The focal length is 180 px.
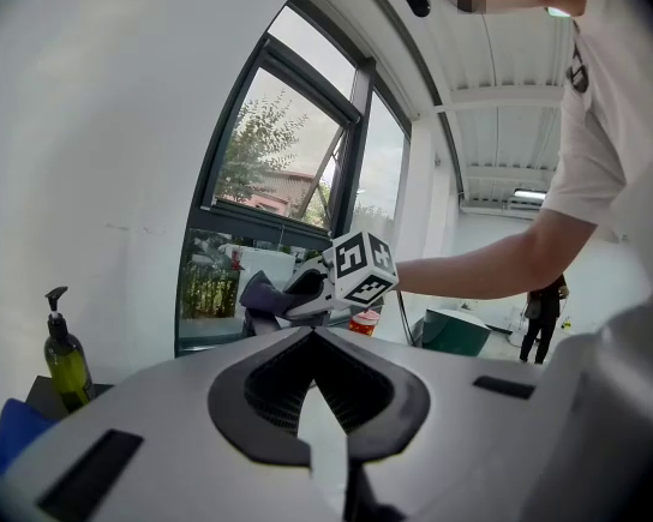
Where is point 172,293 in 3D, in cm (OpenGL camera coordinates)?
(-31.1, -7.4, -29.6)

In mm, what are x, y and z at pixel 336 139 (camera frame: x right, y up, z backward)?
(74, 748, -976)

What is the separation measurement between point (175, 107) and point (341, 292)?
45.0 centimetres

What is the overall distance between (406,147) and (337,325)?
6.874 ft

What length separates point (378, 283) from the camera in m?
0.228

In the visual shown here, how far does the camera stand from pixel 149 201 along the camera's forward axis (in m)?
0.229

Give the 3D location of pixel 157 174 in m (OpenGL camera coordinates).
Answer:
(-0.306, 0.151, -0.226)

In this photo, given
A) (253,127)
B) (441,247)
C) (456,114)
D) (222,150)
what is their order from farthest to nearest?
(441,247), (456,114), (253,127), (222,150)

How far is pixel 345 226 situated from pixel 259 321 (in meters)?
0.833

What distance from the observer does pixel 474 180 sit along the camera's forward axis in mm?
2755

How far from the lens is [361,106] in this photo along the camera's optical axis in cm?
95.3

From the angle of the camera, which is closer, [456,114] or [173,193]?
[173,193]

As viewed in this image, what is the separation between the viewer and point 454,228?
344.4 centimetres

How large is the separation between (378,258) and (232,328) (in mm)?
925

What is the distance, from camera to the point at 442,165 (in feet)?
7.283

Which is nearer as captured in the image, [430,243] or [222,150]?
[222,150]

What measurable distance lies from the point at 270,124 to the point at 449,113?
6.517 feet

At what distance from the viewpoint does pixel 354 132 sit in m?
0.974

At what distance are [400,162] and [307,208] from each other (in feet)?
4.866

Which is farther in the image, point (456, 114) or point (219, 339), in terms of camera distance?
point (456, 114)

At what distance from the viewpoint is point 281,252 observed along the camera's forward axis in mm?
958

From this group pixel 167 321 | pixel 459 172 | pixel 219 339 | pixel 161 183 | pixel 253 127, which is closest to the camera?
pixel 161 183

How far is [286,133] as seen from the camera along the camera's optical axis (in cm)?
74.2
